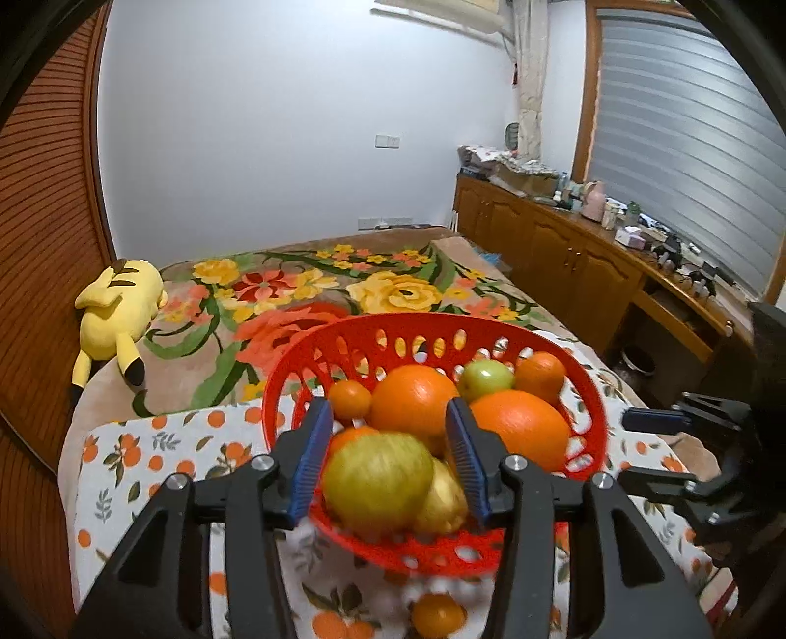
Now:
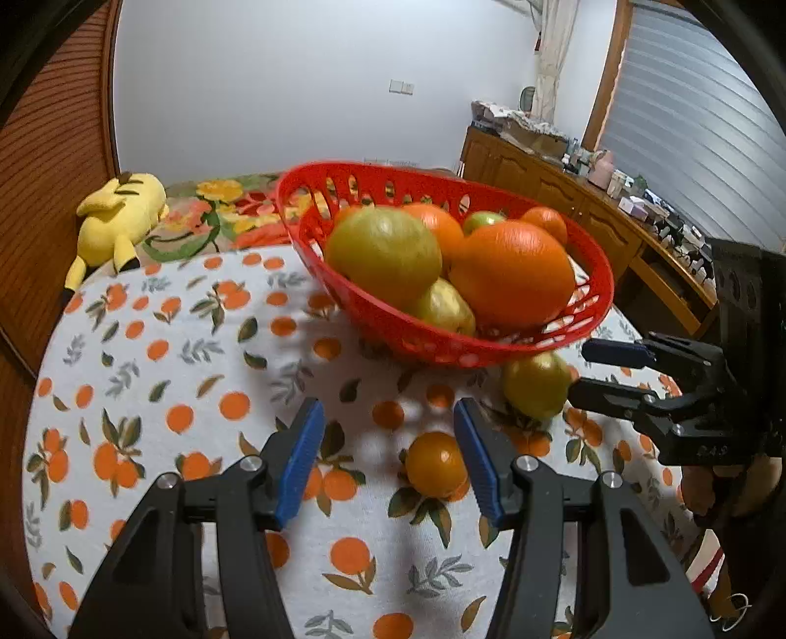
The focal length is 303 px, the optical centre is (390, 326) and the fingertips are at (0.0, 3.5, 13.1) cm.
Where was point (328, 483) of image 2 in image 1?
[352, 632]
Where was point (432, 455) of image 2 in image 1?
[433, 613]
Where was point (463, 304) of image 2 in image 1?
[457, 494]
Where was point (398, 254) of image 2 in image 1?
[392, 507]
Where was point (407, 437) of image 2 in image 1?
[413, 591]
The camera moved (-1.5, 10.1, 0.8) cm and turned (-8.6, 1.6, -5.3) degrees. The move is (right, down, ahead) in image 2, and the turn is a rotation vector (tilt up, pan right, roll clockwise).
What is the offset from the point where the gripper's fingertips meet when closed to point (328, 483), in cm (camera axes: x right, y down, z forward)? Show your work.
Match in image 1: (352, 632)
Lens distortion: too large to triangulate
Estimated depth ≈ 15.0 cm
Right of the camera ≈ -3.5 cm
Down from the camera ≈ 8.7 cm
From the fingertips = (right, down, depth) - fingertips = (-3.5, 8.7, 15.0) - (0.0, 3.5, 13.1) = (-3.5, 5.2, 1.9) cm
Between the fingers? no
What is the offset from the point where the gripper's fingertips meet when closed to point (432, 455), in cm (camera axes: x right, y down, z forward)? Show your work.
Match in image 1: (433, 613)
Lens distortion: too large to triangulate
Estimated depth ≈ 14.3 cm
Right of the camera ≈ 2.1 cm
Down from the camera ≈ 6.6 cm
From the fingertips = (right, down, depth) - fingertips = (2.1, 6.6, 14.3) - (0.0, 3.5, 13.1) = (2.1, 3.1, 1.2) cm
Between the fingers? no
